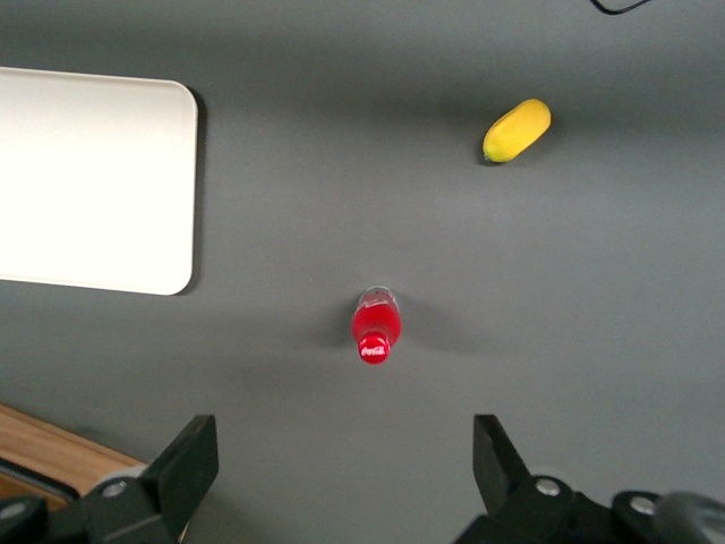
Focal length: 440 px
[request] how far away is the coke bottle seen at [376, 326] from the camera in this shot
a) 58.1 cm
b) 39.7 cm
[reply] b)
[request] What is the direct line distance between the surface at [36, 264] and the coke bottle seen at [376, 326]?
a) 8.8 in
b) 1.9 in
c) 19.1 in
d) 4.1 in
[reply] c)
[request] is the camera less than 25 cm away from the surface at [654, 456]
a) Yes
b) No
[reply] b)
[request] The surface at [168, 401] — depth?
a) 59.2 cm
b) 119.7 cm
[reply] a)
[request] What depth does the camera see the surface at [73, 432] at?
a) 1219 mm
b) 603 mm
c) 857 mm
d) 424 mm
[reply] b)
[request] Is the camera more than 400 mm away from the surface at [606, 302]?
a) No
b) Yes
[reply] b)
